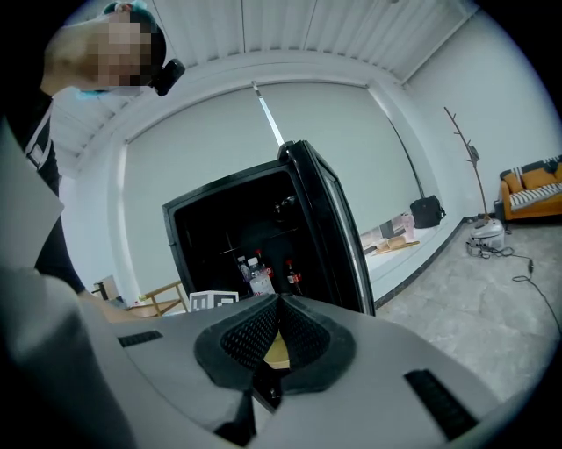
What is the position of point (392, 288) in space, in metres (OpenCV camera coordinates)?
(0.926, 0.538, 0.855)

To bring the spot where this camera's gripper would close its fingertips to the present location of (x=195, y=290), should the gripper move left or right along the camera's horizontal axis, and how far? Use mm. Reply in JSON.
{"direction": "left", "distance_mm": 212}

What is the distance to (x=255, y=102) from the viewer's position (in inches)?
42.98

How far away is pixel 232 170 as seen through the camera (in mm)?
1032

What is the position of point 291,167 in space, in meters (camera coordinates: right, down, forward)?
(0.026, -0.140, 0.305)

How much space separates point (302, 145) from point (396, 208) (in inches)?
60.72

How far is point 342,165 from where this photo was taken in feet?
3.732

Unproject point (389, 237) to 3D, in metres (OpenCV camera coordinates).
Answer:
(1.133, 0.130, 1.163)

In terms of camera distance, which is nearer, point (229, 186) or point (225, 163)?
point (229, 186)

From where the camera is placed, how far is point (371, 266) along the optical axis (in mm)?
893

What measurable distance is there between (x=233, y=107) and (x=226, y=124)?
0.808ft

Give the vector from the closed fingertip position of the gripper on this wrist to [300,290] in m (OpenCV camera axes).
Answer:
(0.089, 0.225, 0.415)

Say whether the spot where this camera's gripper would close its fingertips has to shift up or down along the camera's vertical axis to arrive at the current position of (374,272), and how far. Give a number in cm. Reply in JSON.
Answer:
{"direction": "down", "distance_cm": 29.9}

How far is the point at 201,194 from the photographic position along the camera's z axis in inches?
11.54

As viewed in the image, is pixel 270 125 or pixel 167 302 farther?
pixel 270 125

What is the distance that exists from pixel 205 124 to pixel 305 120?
993 millimetres

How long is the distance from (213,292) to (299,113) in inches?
63.14

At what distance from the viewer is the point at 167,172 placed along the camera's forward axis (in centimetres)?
96.2

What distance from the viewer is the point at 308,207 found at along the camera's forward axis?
0.306 meters

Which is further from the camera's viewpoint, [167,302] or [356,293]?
[167,302]

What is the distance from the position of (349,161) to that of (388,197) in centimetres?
58.7

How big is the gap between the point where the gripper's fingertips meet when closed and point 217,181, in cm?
29.0

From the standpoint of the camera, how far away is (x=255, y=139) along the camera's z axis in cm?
106.8

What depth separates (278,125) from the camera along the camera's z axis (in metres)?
1.095

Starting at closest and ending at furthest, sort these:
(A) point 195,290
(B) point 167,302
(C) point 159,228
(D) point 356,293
(D) point 356,293
(A) point 195,290
(B) point 167,302
(C) point 159,228

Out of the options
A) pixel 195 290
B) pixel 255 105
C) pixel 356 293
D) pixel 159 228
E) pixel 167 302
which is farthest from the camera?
pixel 255 105

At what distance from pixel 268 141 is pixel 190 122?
0.884 meters
